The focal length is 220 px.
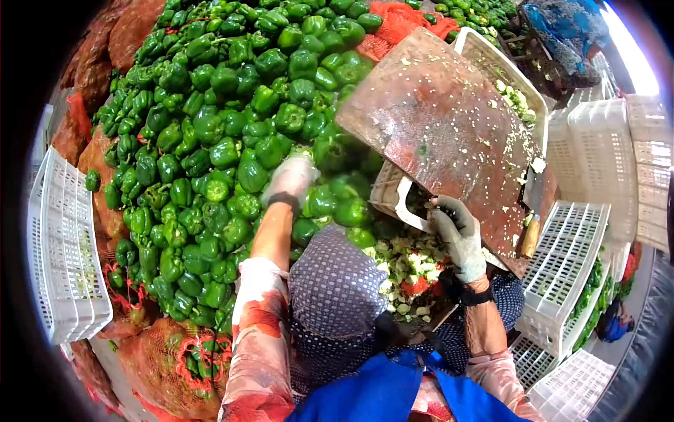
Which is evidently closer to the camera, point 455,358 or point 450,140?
point 450,140

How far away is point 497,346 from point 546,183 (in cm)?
40.2

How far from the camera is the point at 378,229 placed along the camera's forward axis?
23.31 inches

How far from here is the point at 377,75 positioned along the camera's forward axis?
28.9 centimetres

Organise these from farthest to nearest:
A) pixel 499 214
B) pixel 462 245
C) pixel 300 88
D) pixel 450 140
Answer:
pixel 300 88, pixel 499 214, pixel 450 140, pixel 462 245

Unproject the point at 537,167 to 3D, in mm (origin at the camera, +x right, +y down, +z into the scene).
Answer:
(404, -111, 342)

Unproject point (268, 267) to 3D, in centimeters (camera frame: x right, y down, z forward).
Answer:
(-12.4, 7.0, 28.4)

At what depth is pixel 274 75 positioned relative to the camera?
442mm

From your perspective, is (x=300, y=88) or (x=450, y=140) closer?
(x=450, y=140)

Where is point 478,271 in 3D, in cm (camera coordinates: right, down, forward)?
(18.6, 8.1, 28.3)

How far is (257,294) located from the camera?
0.250 meters

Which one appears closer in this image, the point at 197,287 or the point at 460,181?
the point at 460,181

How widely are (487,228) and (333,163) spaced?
36.6 centimetres

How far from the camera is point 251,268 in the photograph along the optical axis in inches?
10.85

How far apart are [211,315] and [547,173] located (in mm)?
1031

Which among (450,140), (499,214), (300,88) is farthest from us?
(300,88)

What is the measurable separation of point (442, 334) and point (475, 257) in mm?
255

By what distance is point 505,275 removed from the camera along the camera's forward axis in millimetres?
445

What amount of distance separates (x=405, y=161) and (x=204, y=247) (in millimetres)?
511

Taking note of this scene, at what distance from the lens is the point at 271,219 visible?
34.2cm

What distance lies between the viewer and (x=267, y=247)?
305 millimetres

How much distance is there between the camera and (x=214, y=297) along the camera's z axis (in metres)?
0.487

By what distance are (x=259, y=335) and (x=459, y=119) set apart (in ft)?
1.442
